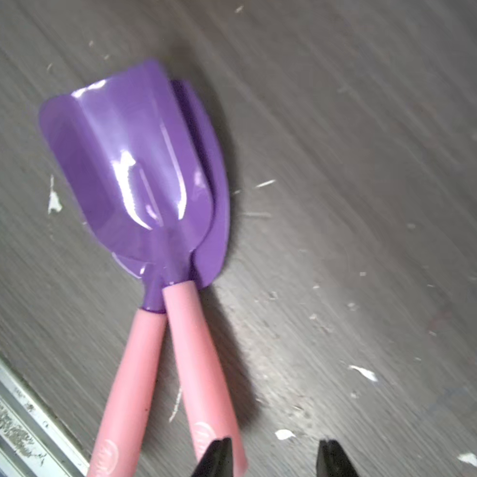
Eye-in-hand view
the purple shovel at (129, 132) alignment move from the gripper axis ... Left 7.5 cm / up 7.4 cm
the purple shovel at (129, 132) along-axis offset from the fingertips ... 10.5 cm
